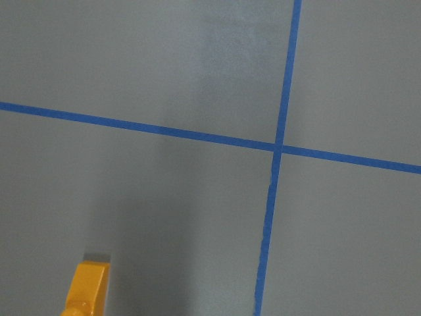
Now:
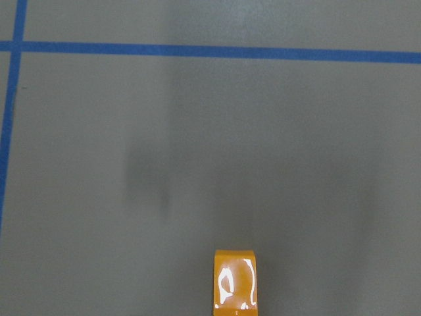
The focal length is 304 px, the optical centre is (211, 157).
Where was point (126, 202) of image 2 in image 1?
[26, 221]
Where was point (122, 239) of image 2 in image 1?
[19, 247]
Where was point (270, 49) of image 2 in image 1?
[141, 125]
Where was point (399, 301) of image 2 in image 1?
[204, 306]
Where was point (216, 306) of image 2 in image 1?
[68, 297]
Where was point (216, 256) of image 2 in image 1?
[79, 264]
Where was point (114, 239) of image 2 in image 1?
[14, 246]
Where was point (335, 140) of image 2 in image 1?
[176, 192]
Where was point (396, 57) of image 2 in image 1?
[224, 140]
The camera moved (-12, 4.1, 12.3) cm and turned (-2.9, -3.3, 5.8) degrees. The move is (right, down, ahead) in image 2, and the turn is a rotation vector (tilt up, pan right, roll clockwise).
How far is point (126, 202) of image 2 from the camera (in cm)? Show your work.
In image 1: (26, 221)
Lens distortion: small
Corrected for the turn = (26, 221) rotated by (2.9, 3.3, -5.8) degrees = (57, 220)
Disparity in x = 57 − 126 = -69 px
Pixels from centre = 57 − 211 = -154 px
Depth = (focal length × move right − pixels from centre × move ahead) ÷ disparity = (304 × (-12) − (-154) × 12.3) ÷ (-69) = (-3648 − (-1894.2)) ÷ (-69) = -1753.8 ÷ (-69) = 25.4 cm
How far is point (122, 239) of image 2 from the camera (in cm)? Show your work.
In image 1: (19, 247)
Lens distortion: small
Corrected for the turn = (19, 247) rotated by (2.9, 3.3, -5.8) degrees = (54, 245)
Disparity in x = 54 − 122 = -68 px
Pixels from centre = 54 − 211 = -157 px
Depth = (focal length × move right − pixels from centre × move ahead) ÷ disparity = (304 × (-12) − (-157) × 12.3) ÷ (-68) = (-3648 − (-1931.1)) ÷ (-68) = -1716.9 ÷ (-68) = 25.2 cm
